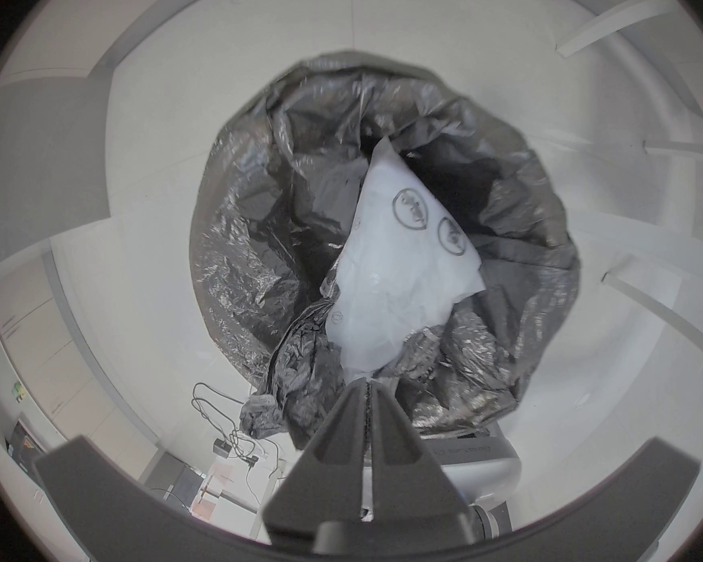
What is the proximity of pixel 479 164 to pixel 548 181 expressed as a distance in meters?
0.035

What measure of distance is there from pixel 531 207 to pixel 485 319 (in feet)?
0.220

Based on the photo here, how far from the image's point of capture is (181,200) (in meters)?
0.353

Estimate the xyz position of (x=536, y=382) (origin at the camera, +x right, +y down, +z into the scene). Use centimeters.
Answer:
(51.8, 29.4, 42.6)

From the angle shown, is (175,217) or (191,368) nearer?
(175,217)

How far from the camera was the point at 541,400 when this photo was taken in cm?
45.2

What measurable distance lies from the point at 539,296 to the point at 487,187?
65 millimetres

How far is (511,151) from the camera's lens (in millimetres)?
65

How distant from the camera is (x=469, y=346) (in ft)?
0.367

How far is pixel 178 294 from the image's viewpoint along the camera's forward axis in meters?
0.458

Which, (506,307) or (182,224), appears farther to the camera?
(182,224)

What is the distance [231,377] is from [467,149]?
28.80 inches

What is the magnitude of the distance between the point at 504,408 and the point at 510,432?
761 millimetres

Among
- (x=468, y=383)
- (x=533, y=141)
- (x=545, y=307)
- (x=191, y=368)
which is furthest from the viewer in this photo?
(x=191, y=368)

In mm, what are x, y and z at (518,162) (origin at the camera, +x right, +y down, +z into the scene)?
(72, -52, 67)

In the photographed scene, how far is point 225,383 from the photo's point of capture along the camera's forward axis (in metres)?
0.580

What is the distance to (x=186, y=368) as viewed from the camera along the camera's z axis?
600mm

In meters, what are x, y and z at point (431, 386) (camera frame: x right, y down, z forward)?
(0.054, 0.072, 0.128)

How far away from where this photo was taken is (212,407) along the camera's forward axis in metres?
0.685

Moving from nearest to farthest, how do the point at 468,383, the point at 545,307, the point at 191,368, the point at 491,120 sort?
the point at 491,120 → the point at 545,307 → the point at 468,383 → the point at 191,368

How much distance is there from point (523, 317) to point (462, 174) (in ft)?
0.280

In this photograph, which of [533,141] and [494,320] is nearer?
[494,320]

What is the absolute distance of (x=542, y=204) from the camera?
0.072 m
